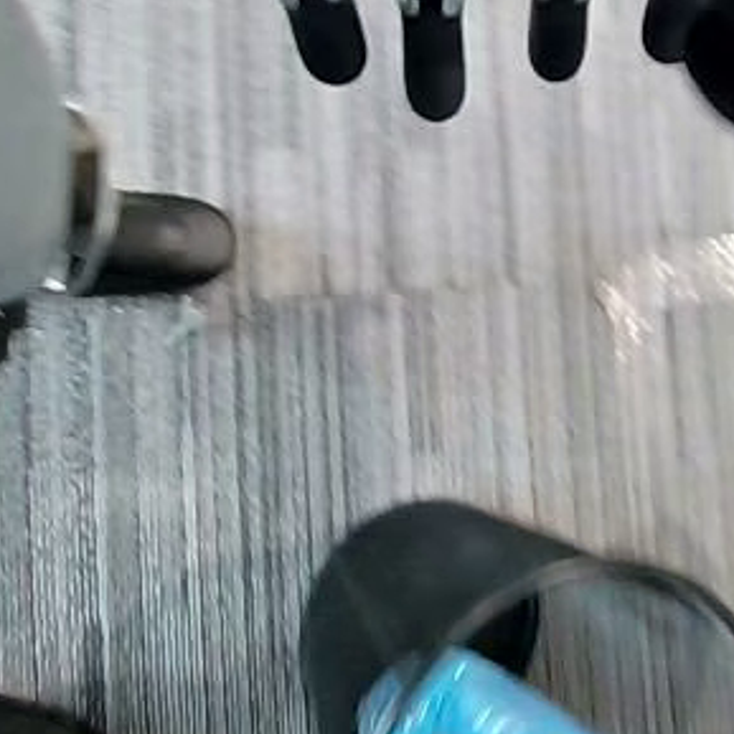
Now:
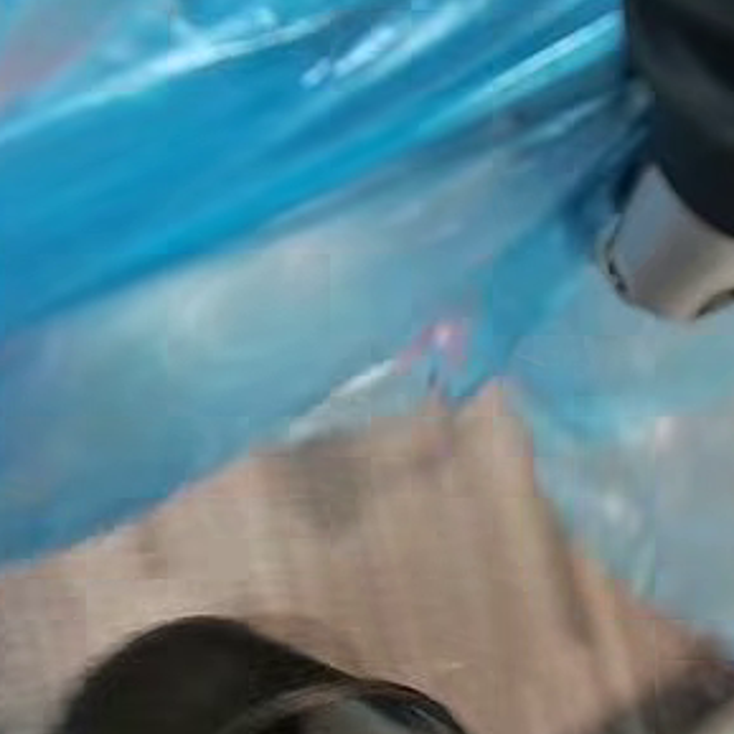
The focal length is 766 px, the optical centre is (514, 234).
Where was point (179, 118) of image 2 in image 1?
out of view
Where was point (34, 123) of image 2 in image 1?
out of view
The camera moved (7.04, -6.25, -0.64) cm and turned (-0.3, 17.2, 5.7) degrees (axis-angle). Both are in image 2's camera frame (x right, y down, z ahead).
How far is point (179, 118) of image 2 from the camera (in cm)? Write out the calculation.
In image 1: out of view, so can't triangulate
Depth: about 8.2 cm
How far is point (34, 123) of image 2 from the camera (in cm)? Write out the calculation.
In image 1: out of view, so can't triangulate
Depth: about 7.8 cm
